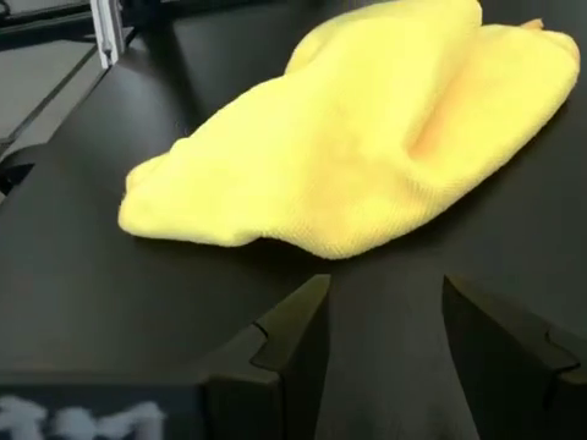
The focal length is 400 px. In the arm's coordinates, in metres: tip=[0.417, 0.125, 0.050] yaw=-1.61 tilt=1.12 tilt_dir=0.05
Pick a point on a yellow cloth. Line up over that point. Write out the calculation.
Yellow cloth: at (415, 93)
Where the gripper would land: (403, 376)
Gap right in the image ≈ 0.021 m
Gap up in the image ≈ 0.125 m
Image right, in the arm's axes = (cos(yaw), sin(yaw)) = (cos(-1.61), sin(-1.61)) = (-0.039, -0.999)
Image up, in the arm's axes = (-sin(yaw), cos(yaw)) = (0.999, -0.039)
Move = gap right · image right + gap up · image up = 0.021 · (-0.039, -0.999) + 0.125 · (0.999, -0.039) = (0.124, -0.026) m
New position = tip + move = (0.417, 0.125) + (0.124, -0.026) = (0.541, 0.099) m
Distance to move = √(0.124² + (-0.026)²) = 0.127 m
Lined up before moving (within 0.02 m)? 0.127 ≥ 0.02, so no
